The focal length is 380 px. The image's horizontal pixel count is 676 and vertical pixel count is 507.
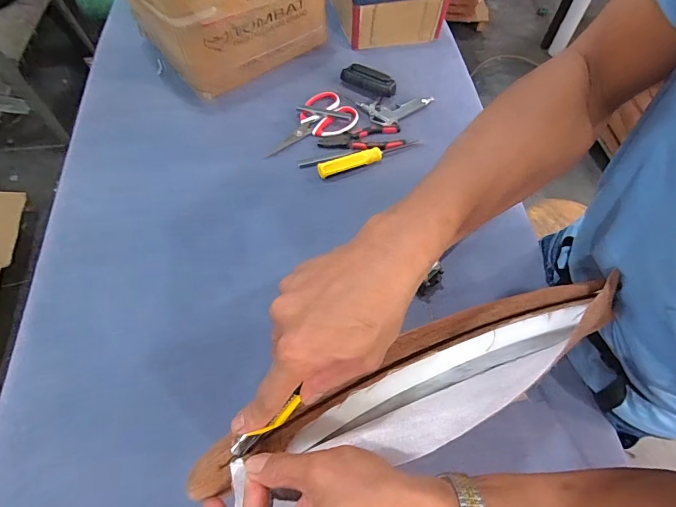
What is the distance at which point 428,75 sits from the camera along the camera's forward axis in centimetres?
77.5

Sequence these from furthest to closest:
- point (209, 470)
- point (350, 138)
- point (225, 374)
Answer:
point (350, 138), point (225, 374), point (209, 470)

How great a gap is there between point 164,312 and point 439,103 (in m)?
0.606

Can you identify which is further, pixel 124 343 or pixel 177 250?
pixel 177 250

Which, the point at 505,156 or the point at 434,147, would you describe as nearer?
the point at 505,156

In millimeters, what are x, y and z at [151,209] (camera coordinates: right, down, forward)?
(-295, -72, 647)

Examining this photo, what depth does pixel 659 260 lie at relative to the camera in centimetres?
24.5

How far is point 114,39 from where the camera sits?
84.2 centimetres

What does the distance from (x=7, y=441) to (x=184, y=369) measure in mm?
210

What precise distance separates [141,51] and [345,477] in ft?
2.905

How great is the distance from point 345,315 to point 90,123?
74.6cm

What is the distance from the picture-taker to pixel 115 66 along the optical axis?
2.602 feet

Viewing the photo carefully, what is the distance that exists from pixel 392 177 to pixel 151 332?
0.433 m

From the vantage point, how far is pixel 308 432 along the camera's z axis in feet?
0.982

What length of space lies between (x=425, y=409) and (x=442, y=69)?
0.729 metres

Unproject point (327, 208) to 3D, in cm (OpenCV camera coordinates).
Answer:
(-1.5, -7.5, 63.1)

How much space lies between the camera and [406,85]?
2.469ft

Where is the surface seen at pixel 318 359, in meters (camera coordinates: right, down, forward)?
(-0.010, 0.062, 0.231)

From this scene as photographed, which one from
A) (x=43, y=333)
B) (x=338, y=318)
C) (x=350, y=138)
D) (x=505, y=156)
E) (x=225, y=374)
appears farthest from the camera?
(x=350, y=138)

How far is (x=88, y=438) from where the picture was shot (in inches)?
19.42

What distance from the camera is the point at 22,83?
1.441m

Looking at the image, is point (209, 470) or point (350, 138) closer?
point (209, 470)

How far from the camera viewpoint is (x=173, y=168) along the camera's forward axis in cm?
69.8
